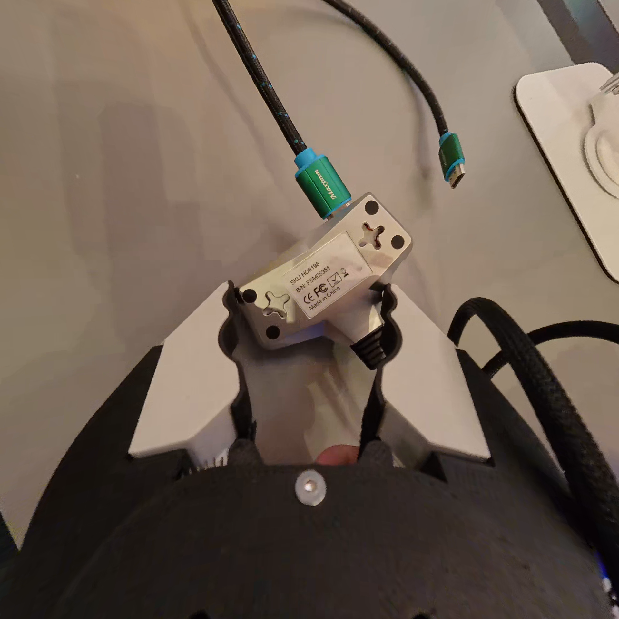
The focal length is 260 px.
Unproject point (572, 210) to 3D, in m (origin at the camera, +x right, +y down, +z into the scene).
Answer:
(0.250, -0.095, 0.247)

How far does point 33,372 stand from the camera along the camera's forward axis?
12.6 cm

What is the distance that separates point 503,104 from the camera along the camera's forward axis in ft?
0.814

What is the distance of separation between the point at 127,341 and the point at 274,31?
0.806 ft

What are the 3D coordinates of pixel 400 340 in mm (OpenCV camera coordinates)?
(33, 11, 93)

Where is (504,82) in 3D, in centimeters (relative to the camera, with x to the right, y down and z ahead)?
(19.0, -22.2, 25.4)

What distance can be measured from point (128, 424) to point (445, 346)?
0.319 feet

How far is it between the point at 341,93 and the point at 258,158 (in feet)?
0.306

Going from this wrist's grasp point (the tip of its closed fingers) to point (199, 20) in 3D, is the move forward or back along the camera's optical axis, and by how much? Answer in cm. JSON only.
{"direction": "forward", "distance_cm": 3.0}

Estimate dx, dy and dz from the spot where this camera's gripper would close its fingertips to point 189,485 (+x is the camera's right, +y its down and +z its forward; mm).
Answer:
(-23, 48, -103)

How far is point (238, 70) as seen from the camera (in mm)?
184

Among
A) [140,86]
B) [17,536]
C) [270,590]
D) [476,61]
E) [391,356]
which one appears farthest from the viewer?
[476,61]

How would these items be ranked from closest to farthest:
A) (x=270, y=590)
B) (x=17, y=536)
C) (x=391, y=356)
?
1. (x=270, y=590)
2. (x=391, y=356)
3. (x=17, y=536)

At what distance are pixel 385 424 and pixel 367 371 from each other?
101 millimetres

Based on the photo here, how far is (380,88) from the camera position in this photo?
0.214 m

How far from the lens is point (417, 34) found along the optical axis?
9.25 inches

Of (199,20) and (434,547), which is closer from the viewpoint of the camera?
(434,547)

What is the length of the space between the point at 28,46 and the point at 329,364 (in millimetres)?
257

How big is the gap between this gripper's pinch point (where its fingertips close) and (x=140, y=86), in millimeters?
166

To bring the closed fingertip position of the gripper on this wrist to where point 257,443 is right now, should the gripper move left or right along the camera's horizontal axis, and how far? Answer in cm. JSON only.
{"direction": "left", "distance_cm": 3.0}

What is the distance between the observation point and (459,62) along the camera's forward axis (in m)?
0.243

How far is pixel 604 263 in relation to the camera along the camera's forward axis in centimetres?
24.0

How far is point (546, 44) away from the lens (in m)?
0.282

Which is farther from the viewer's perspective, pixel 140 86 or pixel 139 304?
pixel 140 86

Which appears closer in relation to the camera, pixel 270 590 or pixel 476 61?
pixel 270 590

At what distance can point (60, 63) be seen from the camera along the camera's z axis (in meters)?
0.154
